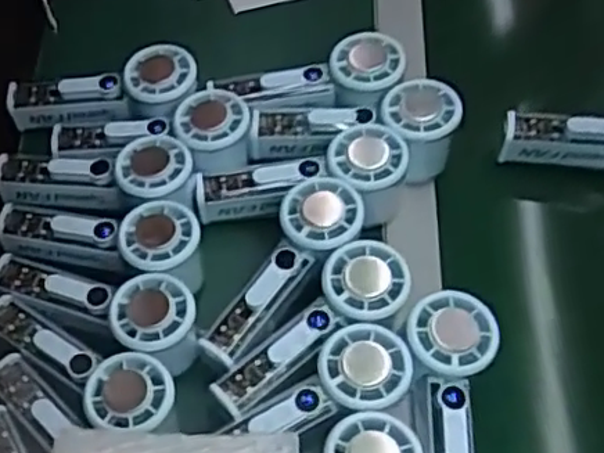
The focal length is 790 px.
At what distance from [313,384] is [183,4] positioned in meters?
0.402

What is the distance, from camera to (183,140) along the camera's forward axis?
1.937 feet

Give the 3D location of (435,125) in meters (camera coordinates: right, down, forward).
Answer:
(0.095, -0.072, 0.616)

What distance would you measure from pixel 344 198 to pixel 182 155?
11.9 cm

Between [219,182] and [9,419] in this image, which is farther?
[219,182]

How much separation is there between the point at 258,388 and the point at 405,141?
8.44 inches

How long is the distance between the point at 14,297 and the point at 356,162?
0.868 ft

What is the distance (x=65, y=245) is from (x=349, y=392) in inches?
9.16

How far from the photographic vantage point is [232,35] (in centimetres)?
77.7

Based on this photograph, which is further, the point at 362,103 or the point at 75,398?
the point at 362,103

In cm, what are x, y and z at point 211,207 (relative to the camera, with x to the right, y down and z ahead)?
(-6.9, -1.5, 60.2)

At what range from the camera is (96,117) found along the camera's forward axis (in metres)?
0.642

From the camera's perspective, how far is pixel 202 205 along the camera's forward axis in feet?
1.972

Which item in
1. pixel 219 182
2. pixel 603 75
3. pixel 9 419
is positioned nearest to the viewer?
pixel 9 419

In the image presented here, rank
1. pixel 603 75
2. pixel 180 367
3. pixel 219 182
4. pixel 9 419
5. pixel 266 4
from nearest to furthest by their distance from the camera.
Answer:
pixel 9 419
pixel 180 367
pixel 219 182
pixel 266 4
pixel 603 75

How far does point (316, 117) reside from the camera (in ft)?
2.095

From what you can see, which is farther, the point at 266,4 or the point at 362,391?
the point at 266,4

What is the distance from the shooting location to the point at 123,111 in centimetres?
63.3

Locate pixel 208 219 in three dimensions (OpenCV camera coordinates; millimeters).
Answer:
(-72, -5, 610)

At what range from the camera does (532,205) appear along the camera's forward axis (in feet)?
2.478

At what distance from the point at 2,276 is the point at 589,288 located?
532mm

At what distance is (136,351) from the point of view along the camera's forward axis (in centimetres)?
49.7

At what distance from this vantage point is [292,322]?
21.01 inches
